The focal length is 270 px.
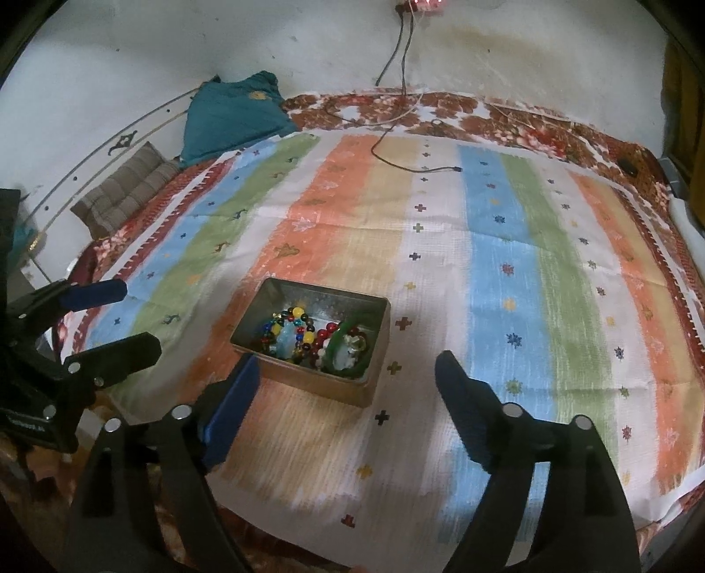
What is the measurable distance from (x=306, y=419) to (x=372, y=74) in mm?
1126

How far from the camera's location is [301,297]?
305mm

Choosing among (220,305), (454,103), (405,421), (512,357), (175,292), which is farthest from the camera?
(454,103)

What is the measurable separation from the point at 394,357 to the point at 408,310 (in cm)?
6.5

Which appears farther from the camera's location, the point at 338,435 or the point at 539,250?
the point at 539,250

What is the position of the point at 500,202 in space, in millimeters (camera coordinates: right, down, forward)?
(283, -164, 442)

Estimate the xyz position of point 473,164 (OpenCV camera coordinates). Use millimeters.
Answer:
(286, -291, 542)

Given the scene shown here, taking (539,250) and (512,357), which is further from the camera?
(539,250)

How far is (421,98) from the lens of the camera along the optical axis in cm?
78.6

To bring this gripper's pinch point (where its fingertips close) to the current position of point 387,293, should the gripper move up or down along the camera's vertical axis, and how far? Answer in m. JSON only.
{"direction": "up", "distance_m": 0.030}

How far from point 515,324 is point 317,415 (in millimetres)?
255

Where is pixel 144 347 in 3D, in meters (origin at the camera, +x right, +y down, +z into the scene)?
(-0.099, 0.028, 0.099)

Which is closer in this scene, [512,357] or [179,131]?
[512,357]

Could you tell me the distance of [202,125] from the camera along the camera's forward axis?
29.60 inches

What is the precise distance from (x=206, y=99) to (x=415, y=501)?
1342mm

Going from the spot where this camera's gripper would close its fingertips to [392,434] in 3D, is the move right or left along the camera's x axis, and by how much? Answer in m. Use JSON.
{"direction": "right", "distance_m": 0.037}

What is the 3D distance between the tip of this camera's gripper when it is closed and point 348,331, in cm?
18.1

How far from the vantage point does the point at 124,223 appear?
21.91 inches

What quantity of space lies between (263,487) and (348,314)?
205 mm

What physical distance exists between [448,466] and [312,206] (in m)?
0.449

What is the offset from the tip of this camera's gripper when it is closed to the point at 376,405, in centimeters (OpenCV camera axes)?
(2.4, 8.0, 12.3)

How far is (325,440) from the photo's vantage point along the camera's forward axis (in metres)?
0.230

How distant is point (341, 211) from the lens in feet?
1.514

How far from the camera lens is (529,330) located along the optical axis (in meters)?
0.282

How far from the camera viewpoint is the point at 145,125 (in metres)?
0.670

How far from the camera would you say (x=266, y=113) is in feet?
2.511

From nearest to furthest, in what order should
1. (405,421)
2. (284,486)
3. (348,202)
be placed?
(284,486)
(405,421)
(348,202)
